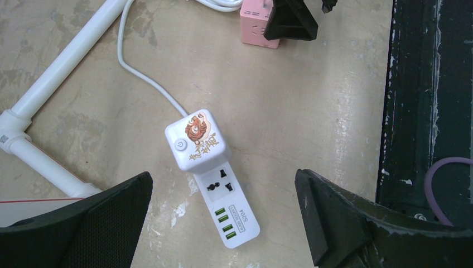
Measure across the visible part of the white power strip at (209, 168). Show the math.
Actual span: about 16.5 cm
Endpoints: (184, 118), (246, 241)
Span in the image = sqrt((246 - 184)^2 + (241 - 118)^2) = 138 px
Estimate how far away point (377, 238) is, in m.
0.07
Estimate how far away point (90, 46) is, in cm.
38.3
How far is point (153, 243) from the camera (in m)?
0.32
